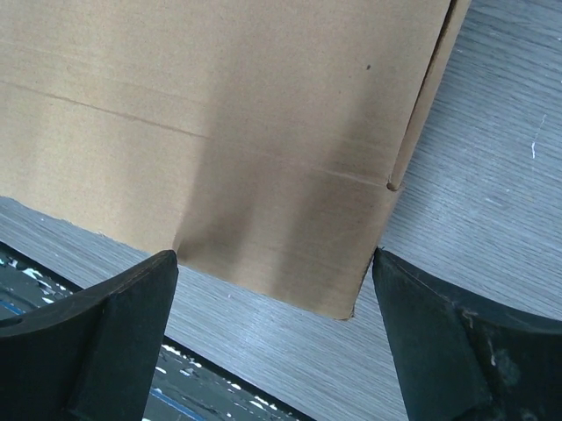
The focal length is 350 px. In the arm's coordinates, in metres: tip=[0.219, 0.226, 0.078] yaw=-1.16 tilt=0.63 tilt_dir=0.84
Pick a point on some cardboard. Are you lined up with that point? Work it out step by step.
Cardboard: pixel (241, 133)
Spot straight below the gripper: (271, 255)
Gap right in the picture ≈ -0.010 m
Gap up in the picture ≈ 0.052 m
Picture right, in the arm's axes = (cos(yaw), sin(yaw)) = (cos(-1.16), sin(-1.16)) = (0.399, -0.917)
Picture up, in the arm's axes = (-sin(yaw), cos(yaw)) = (0.917, 0.399)
Move = gap right × picture right + gap up × picture up = -0.010 × (0.399, -0.917) + 0.052 × (0.917, 0.399) = (0.044, 0.030) m
New position = tip + move = (0.219, 0.226) + (0.044, 0.030) = (0.263, 0.256) m
Distance to move = √(0.044² + 0.030²) = 0.053 m
Lined up (within 0.02 m)? 0.053 ≥ 0.02, so no
